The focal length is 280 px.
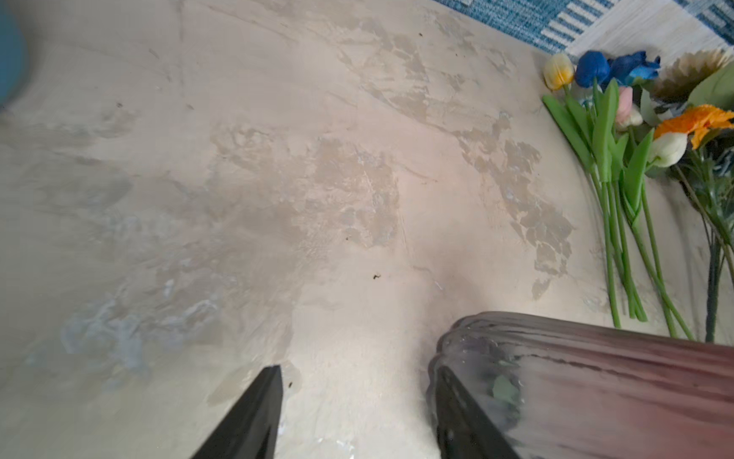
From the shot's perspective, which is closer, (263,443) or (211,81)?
(263,443)

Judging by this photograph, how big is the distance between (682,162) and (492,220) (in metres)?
0.403

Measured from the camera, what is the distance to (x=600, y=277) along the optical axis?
0.328 m

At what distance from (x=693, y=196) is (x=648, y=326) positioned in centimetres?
27.3

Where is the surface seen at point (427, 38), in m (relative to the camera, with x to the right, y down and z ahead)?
(0.069, -0.206, 0.323)

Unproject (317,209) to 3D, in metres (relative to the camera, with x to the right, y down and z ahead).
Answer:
(-0.037, -0.014, 0.205)

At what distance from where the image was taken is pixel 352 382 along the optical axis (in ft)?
0.600

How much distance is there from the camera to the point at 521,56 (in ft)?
1.326

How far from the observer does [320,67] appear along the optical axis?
0.798 feet

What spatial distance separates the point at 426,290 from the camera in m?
0.225

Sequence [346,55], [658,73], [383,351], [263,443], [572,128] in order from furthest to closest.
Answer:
[658,73], [572,128], [346,55], [383,351], [263,443]

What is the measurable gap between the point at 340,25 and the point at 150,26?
0.158m

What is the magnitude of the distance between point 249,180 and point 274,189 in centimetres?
1.7

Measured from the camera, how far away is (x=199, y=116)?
18.7 centimetres

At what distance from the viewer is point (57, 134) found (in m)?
0.151

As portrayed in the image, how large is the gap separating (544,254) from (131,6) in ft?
1.312

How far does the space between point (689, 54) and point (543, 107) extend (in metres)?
0.260

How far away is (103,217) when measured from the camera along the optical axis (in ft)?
0.492

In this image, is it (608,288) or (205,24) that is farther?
(608,288)

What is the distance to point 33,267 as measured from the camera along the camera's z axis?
13.3cm

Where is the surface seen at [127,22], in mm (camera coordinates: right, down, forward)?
(-165, -133, 184)

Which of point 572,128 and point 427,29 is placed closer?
point 427,29

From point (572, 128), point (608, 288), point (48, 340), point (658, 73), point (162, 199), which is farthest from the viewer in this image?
point (658, 73)
